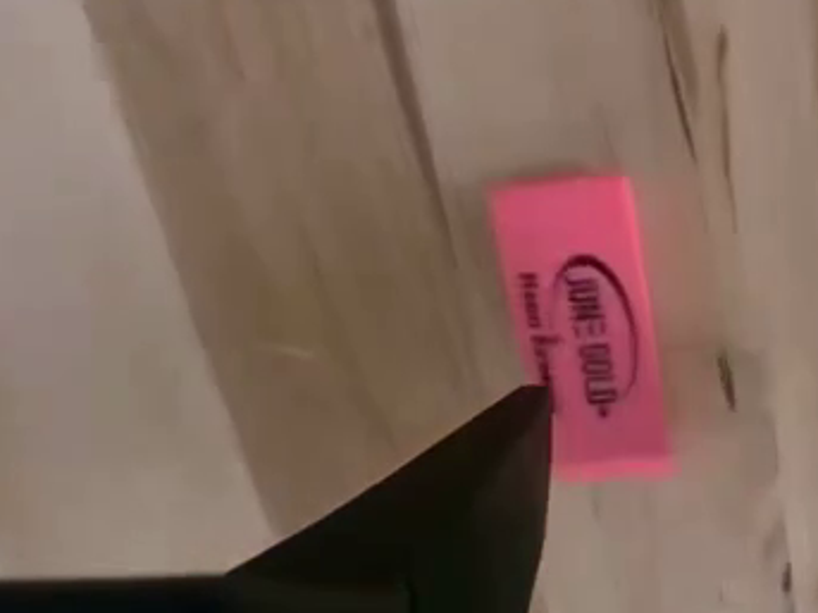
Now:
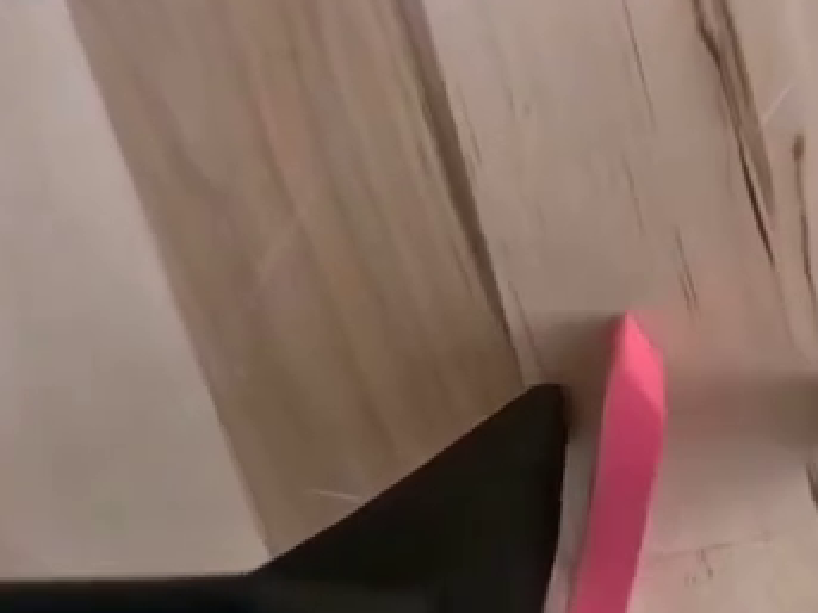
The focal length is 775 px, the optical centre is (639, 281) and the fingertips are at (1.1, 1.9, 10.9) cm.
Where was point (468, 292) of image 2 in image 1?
[405, 163]
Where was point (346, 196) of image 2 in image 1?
[296, 68]
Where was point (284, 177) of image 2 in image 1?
[235, 45]
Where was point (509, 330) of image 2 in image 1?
[440, 197]
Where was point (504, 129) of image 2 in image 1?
[442, 7]
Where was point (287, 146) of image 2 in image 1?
[243, 20]
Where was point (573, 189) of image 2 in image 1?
[505, 67]
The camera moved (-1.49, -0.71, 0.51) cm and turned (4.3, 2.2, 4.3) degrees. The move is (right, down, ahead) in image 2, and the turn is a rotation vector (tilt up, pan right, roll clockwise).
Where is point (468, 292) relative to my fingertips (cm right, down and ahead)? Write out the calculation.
In image 1: (405, 163)
Lens distortion: small
Corrected for the turn = (405, 163) rotated by (-4.3, -2.2, -4.3) degrees = (368, 240)
Shift in x = 368 - 468 = -100 px
Pixels from centre = 368 - 639 = -271 px
Depth = (focal length × move right - pixels from centre × move ahead) / shift = (775 × (-1.49) - (-271) × 0.51) / (-100) = (-1154.75 - (-138.21)) / (-100) = -1016.54 / (-100) = 10.2 cm
Right of the camera = (x - centre x) × depth / focal length = (468 - 639) × 10.2 / 775 = -2.3 cm
Down from the camera = (y - centre y) × depth / focal length = (292 - 281) × 10.2 / 775 = 0.1 cm
Offset = (right, down, depth) - fingertips = (-2.3, 0.1, 10.2) - (1.1, 1.9, 10.9) = (-3.4, -1.8, -0.7) cm
Between the fingers? no
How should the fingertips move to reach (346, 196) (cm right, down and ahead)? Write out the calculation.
In image 1: (296, 68)
Lens distortion: small
Corrected for the turn = (296, 68) rotated by (-4.3, -2.2, -4.3) degrees = (253, 153)
Shift in x = 253 - 346 = -93 px
Pixels from centre = 253 - 639 = -386 px
Depth = (focal length × move right - pixels from centre × move ahead) / shift = (775 × (-1.49) - (-386) × 0.51) / (-93) = (-1154.75 - (-196.86)) / (-93) = -957.89 / (-93) = 10.3 cm
Right of the camera = (x - centre x) × depth / focal length = (346 - 639) × 10.3 / 775 = -3.9 cm
Down from the camera = (y - centre y) × depth / focal length = (196 - 281) × 10.3 / 775 = -1.1 cm
Offset = (right, down, depth) - fingertips = (-3.9, -1.1, 10.3) - (1.1, 1.9, 10.9) = (-5.0, -3.0, -0.6) cm
Between the fingers? no
